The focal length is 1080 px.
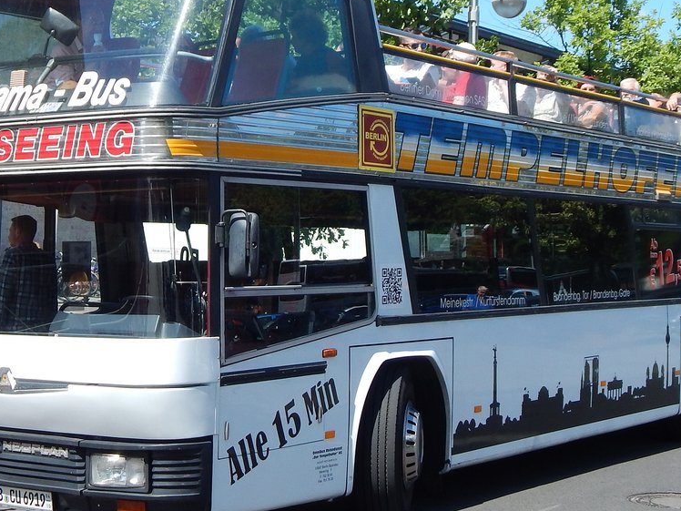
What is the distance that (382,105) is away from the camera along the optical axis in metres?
7.92

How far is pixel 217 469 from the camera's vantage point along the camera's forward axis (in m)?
6.37

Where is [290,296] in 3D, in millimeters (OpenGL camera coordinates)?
(-324, -266, -7007)

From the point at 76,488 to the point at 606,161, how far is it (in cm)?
654

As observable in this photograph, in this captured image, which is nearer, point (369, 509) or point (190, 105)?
point (190, 105)

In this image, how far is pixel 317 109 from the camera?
7310 millimetres

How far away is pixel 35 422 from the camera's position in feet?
21.3

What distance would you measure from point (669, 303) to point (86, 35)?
23.8ft

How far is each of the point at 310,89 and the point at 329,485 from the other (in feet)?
8.78

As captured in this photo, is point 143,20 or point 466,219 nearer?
point 143,20

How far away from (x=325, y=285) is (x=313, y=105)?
1225 millimetres

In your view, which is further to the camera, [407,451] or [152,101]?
[407,451]

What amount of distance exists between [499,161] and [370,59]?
1.84 meters

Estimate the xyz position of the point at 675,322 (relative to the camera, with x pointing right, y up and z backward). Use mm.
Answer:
(3576, -719, -11645)

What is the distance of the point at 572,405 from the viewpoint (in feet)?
32.5

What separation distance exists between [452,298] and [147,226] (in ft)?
9.86

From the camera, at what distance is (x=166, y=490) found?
6.22m

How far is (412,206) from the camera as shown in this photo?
8179 mm

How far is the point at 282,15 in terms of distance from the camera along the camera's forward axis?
7.17 meters

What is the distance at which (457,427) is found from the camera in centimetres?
846

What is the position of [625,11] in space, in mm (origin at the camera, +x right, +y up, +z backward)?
(6968, 5962, -26417)
